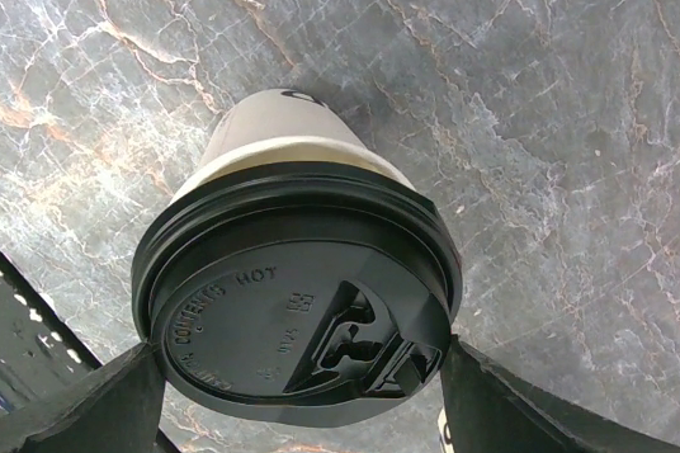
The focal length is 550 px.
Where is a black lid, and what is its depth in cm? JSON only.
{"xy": [297, 264], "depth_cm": 12.5}
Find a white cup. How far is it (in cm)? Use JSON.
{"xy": [278, 131], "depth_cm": 16.2}
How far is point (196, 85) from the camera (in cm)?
24.3
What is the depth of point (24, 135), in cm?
24.7
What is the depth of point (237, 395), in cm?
15.9
